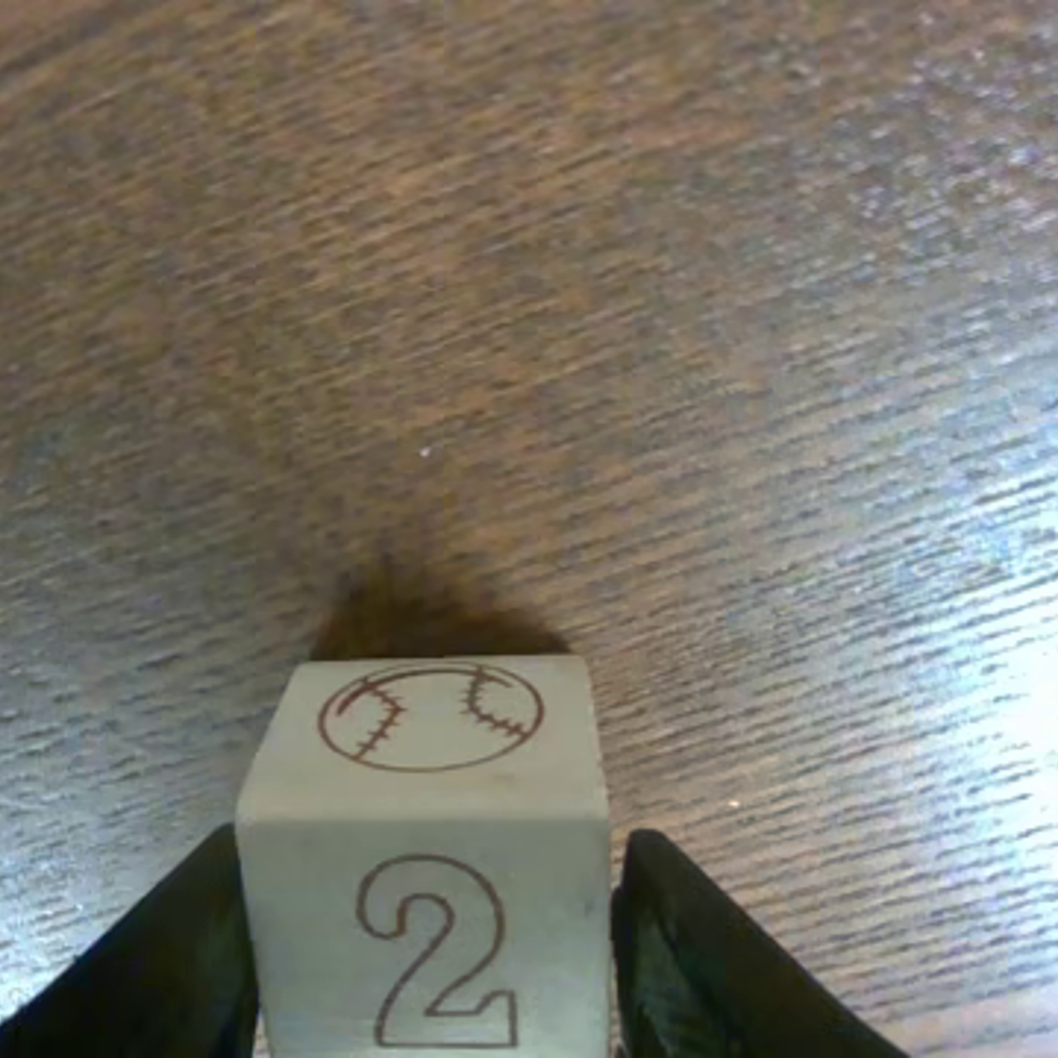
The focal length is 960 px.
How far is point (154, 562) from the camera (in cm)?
10.3
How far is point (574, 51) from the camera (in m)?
0.09
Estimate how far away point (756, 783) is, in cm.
10.6
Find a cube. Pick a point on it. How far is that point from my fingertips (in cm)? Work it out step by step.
Where the fingertips would meet: at (433, 876), depth ≈ 9.5 cm
Cube: at (421, 818), depth ≈ 7.7 cm
Forward = object depth - fingertip depth = 7.7 - 9.5 = -1.8 cm
Right of the fingertips ≈ -0.1 cm
Down from the fingertips ≈ -1.1 cm
Distance = √(forward² + right² + down²) = √((-1.8)² + (-0.1)² + (-1.1)²) = 2.1 cm
